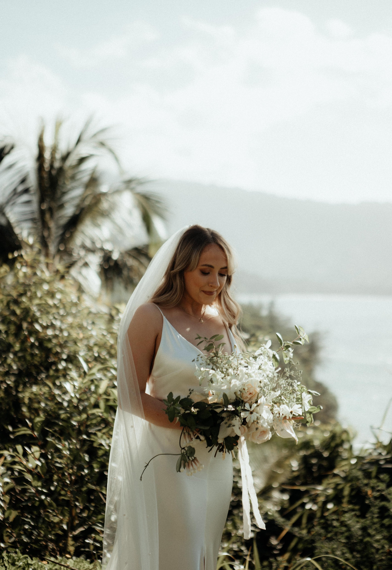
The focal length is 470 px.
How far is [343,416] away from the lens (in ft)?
28.3

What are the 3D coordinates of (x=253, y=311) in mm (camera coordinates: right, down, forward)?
(1672, 771, 13617)

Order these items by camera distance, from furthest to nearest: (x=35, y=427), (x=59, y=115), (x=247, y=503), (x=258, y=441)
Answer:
(x=59, y=115) > (x=35, y=427) > (x=247, y=503) > (x=258, y=441)

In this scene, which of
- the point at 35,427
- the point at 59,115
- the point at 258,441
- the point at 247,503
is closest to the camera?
the point at 258,441

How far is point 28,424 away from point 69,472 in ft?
2.00

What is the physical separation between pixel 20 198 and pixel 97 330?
5.93 m

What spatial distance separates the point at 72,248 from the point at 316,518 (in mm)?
7146

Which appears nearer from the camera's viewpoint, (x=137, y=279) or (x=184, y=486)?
(x=184, y=486)

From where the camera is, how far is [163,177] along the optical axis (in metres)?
9.81

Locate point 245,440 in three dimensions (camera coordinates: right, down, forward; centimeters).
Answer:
(22, 71, 214)

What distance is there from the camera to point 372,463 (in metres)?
3.56

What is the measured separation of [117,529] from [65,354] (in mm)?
1901

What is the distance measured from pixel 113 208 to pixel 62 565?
7559 mm

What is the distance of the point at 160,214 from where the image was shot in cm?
938

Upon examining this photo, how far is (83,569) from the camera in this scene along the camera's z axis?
2629 mm

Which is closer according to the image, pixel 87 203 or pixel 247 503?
pixel 247 503

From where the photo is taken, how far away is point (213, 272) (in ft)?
8.21

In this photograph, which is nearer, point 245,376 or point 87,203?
point 245,376

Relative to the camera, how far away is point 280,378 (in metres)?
2.20

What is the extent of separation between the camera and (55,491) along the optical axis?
2.93 metres

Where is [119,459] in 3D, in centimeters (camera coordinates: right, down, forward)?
(-38, 87, 234)

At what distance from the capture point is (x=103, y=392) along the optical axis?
10.4ft

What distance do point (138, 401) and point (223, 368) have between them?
465 millimetres
